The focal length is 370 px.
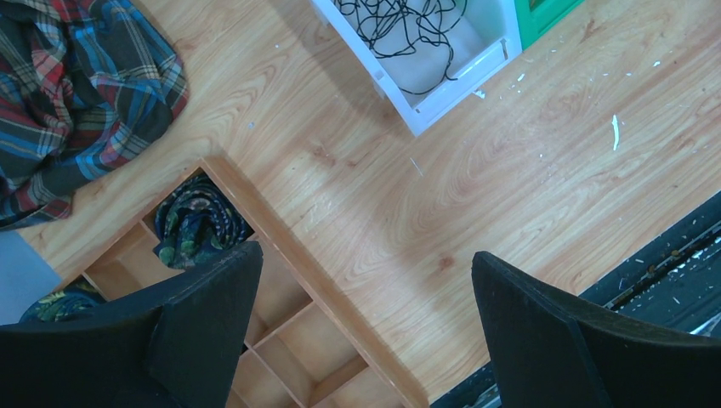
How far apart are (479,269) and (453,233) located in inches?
9.70

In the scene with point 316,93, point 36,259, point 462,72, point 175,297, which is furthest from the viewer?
point 36,259

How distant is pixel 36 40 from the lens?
13.37 inches

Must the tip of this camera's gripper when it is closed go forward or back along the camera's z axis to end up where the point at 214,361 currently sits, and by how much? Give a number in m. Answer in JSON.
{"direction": "back", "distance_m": 0.042}

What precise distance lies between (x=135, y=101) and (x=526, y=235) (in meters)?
0.404

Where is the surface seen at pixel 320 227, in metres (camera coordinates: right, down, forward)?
(-0.050, 0.021, 0.389)

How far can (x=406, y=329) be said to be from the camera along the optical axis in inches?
15.63

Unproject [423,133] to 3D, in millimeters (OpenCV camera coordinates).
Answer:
(57, -75, 369)

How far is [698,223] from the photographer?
14.34 inches

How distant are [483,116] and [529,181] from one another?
8.0cm

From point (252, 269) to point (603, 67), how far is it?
37.6cm

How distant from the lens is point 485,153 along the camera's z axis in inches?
14.45

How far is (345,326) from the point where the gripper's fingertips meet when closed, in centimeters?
22.5

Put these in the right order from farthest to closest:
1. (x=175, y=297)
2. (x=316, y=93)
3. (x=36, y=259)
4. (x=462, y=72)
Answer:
(x=36, y=259) → (x=316, y=93) → (x=462, y=72) → (x=175, y=297)

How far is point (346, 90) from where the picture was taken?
0.369 m

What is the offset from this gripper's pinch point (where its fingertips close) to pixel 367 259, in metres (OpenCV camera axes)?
(0.001, 0.036, 0.241)

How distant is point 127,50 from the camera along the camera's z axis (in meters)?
0.333

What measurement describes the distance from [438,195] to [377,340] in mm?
168

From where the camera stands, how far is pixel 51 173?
354mm

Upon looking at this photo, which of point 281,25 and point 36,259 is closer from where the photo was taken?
point 281,25

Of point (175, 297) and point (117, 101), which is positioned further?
point (117, 101)

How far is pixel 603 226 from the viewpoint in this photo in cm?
36.8

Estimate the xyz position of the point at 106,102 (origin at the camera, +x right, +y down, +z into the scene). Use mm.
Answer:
(-240, -97, 334)

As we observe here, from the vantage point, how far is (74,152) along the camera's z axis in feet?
1.176

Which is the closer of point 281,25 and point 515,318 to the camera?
point 515,318

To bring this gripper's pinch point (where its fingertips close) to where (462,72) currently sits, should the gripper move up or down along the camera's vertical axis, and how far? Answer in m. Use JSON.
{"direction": "up", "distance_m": 0.135}

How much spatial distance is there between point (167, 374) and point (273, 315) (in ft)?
1.093
